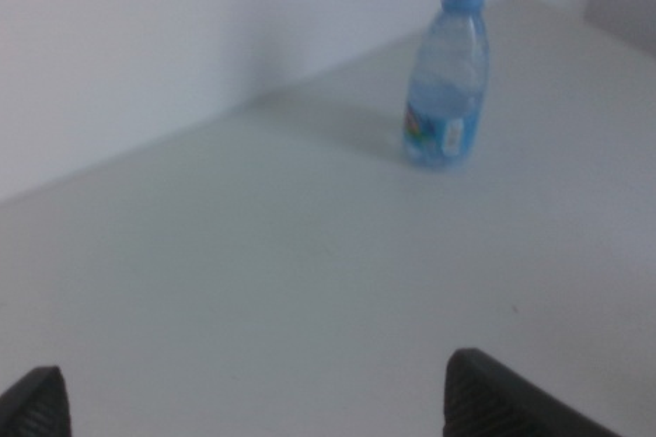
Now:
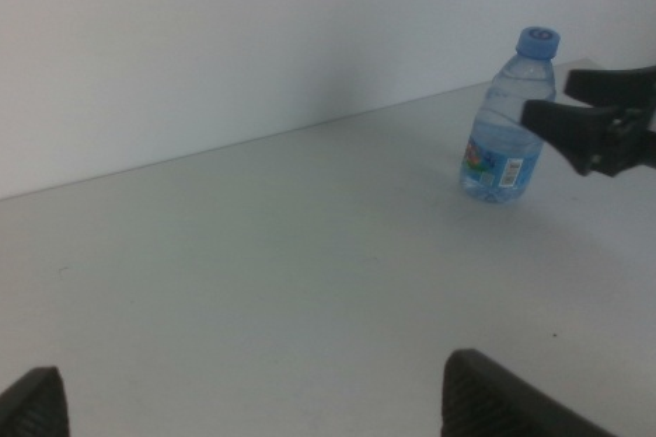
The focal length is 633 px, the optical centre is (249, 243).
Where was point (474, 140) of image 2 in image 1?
[411, 105]
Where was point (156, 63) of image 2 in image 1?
[63, 69]
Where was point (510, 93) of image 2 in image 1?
[443, 50]
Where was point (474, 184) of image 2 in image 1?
[417, 151]
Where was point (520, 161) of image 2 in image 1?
[460, 123]
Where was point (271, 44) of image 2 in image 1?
[185, 29]
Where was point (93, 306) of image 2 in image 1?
[33, 343]
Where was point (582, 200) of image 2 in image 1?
[528, 153]
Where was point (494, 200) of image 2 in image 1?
[438, 168]
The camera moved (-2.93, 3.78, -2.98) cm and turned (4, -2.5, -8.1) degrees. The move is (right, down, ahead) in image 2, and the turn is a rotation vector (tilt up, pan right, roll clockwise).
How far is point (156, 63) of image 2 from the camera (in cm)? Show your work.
Same point in image 1: (63, 69)
Lens distortion: small
Corrected for the turn = (63, 69) rotated by (-4, 2.5, 8.1) degrees = (118, 95)
Parallax in x = 118 − 156 = -38 px
Pixels from centre = 118 − 249 = -131 px
Depth = (focal length × move right − pixels from centre × move ahead) ÷ parallax = (633 × (-2.93) − (-131) × (-2.98)) ÷ (-38) = (-1854.69 − 390.38) ÷ (-38) = -2245.07 ÷ (-38) = 59.1 cm
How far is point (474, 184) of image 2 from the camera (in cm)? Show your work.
Same point in image 1: (417, 151)
Lens distortion: small
Corrected for the turn = (417, 151) rotated by (-4, 2.5, 8.1) degrees = (454, 221)
Parallax in y = 221 − 184 = 37 px
Pixels from centre = 221 − 243 = -22 px
Depth = (focal length × move down − pixels from centre × move ahead) ÷ parallax = (633 × 3.78 − (-22) × (-2.98)) ÷ 37 = (2392.74 − 65.56) ÷ 37 = 2327.18 ÷ 37 = 62.9 cm
